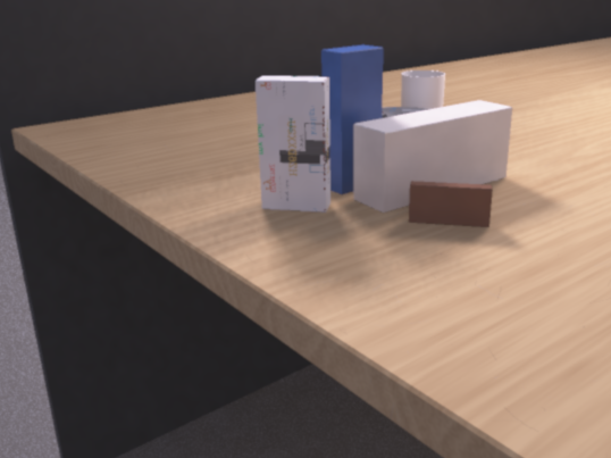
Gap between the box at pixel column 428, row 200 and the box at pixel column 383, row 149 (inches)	0.8
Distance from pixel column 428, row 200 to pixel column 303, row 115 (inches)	4.9
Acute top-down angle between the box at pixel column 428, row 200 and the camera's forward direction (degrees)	76
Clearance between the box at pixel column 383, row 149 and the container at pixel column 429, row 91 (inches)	8.1
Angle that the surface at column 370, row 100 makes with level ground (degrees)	90
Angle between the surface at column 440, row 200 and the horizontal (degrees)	90
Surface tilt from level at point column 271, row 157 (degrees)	90
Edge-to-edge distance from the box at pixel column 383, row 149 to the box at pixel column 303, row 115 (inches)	0.9
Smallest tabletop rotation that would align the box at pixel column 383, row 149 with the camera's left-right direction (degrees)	34
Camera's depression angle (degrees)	23
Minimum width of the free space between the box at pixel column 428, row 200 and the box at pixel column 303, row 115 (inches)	2.8
